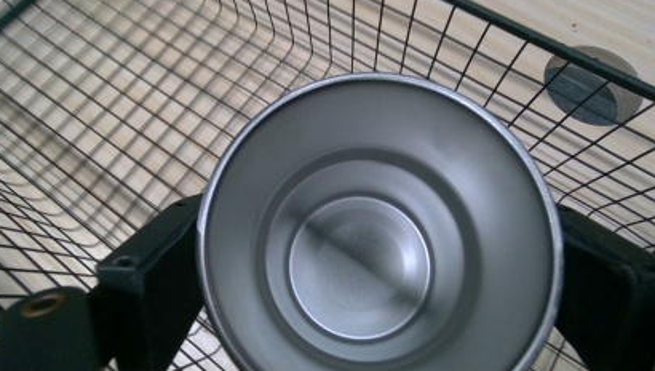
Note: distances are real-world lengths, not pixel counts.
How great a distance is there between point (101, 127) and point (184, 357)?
126mm

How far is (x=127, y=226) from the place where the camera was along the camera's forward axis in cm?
16.8

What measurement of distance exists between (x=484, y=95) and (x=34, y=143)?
9.45 inches

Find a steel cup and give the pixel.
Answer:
(368, 256)

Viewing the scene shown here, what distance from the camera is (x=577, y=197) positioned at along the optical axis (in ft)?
0.529

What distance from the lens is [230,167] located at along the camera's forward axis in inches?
2.54

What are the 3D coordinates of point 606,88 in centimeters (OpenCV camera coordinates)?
(14.7, -5.1, 18.0)

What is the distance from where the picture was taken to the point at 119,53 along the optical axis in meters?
0.200

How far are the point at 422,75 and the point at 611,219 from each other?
113 millimetres

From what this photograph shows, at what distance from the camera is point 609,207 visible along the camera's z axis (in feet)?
0.522

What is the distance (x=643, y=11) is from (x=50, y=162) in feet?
1.090

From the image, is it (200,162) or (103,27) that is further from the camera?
(103,27)

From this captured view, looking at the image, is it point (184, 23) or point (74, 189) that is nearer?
point (74, 189)

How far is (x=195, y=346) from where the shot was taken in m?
0.149

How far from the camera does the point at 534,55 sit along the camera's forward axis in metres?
0.186

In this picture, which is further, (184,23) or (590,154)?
(184,23)

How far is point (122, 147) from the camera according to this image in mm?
181

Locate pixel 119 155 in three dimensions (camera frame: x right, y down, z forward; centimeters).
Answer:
(-10.8, -1.5, 17.9)
